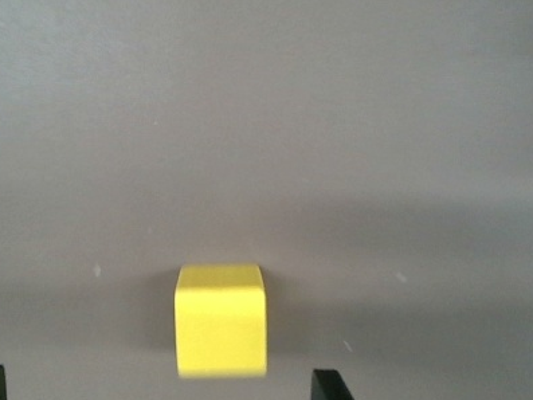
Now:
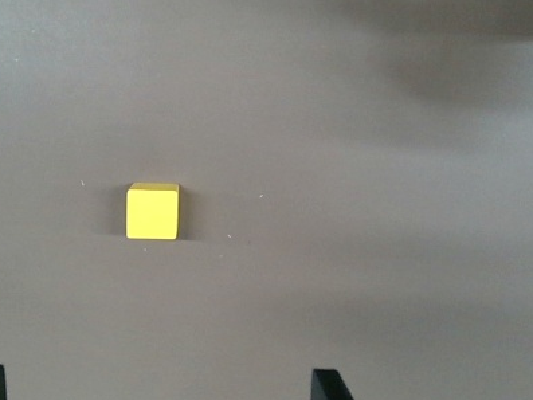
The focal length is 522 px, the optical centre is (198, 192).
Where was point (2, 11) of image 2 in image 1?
out of view
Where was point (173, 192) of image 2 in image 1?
[257, 291]
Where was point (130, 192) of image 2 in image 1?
[182, 294]
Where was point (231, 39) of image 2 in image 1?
[337, 12]
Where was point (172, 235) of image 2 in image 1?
[258, 363]
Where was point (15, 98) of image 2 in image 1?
out of view
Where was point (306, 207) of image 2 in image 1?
[480, 290]
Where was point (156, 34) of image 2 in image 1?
[206, 13]
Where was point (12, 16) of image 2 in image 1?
out of view
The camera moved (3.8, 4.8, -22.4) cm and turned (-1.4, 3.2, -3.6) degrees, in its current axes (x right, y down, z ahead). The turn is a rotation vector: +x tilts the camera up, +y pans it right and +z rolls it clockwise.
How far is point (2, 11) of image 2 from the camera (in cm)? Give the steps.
In image 1: out of view, so can't triangulate
Depth by eye ~ 53.1 cm
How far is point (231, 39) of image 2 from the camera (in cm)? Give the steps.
In image 1: (337, 12)
Lens distortion: small
Without the rotation = (337, 12) rotated by (1.4, -3.2, 3.6) degrees = (319, 8)
Disparity in x = 319 - 231 = 88 px
Pixels from centre = 319 - 198 = 121 px
Depth = (focal length * move right - pixels from centre * move ahead) / disparity = (522 * 3.8 - 121 * (-22.4)) / 88 = (1983.6 - (-2710.4)) / 88 = 4694 / 88 = 53.3 cm
